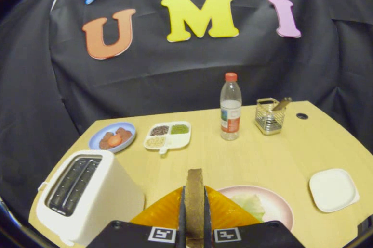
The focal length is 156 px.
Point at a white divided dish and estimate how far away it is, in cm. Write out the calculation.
Pixel: (168, 135)
Edge pixels: (144, 140), (190, 136)
Size in the image = sqrt((190 - 144)^2 + (140 - 136)^2) = 46 px
Physical size: about 16.1 cm
Depth = focal length * physical size / size in the image = 156 * 16.1 / 46 = 54.6 cm
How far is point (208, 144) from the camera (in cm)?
49.0
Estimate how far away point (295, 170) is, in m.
0.337
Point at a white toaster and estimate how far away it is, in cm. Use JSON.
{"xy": [95, 195], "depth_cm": 14.4}
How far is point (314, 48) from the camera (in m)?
0.639
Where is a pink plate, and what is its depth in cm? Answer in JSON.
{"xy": [280, 214], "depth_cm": 21.4}
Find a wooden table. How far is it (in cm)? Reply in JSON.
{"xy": [253, 159], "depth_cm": 40.5}
